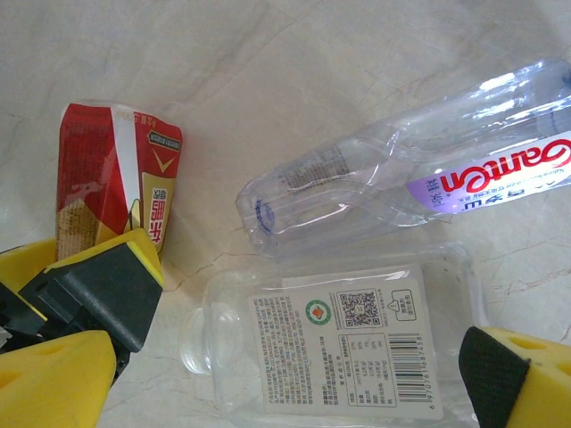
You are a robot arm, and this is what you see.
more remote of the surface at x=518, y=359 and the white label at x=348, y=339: white label at x=348, y=339
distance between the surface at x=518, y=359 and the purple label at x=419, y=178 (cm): 9.3
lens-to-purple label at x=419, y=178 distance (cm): 15.1
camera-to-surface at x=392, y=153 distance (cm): 15.7
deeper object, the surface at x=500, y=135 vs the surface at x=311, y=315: surface at x=311, y=315
